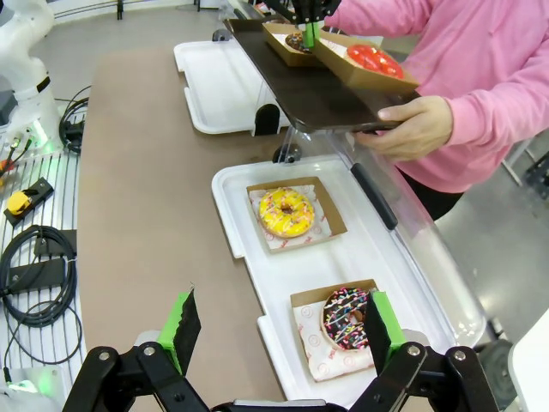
Does the yellow donut seen at (x=286, y=212) come in wider than 5 centimetres? True or false?
True
Judging by the image, which way, down or up, should the brown card box seen at (x=338, y=227) go to reach the cardboard box seen at (x=357, y=77)?
up
To bring the yellow donut seen at (x=286, y=212) over to the dark tray seen at (x=313, y=98), does the robot need to move it down or up in the image?
up
